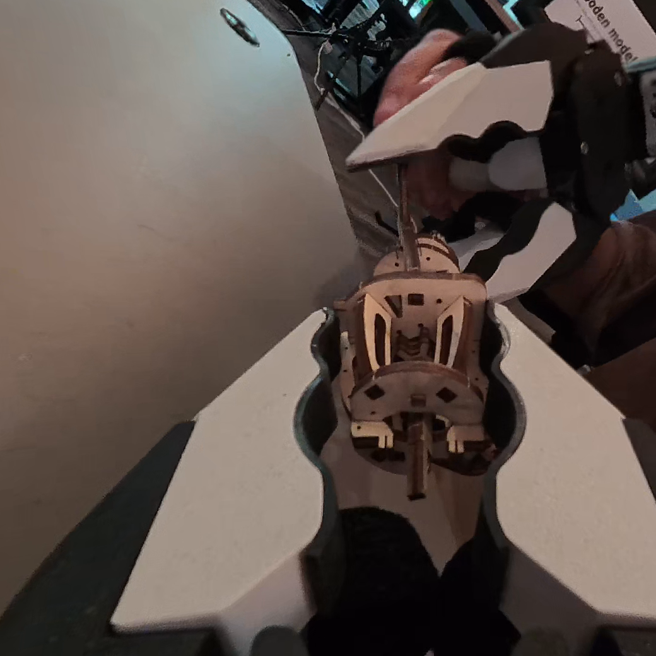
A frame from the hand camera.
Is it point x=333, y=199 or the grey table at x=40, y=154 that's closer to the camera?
The grey table at x=40, y=154.

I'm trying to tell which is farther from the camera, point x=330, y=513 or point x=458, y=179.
Point x=458, y=179.

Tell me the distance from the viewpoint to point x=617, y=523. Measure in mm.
About 66 mm.

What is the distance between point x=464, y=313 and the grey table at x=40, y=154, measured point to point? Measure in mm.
About 170 mm.

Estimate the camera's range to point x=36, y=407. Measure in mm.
About 149 mm.

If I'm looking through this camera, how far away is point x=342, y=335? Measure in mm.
About 137 mm.

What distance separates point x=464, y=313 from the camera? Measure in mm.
About 123 mm.

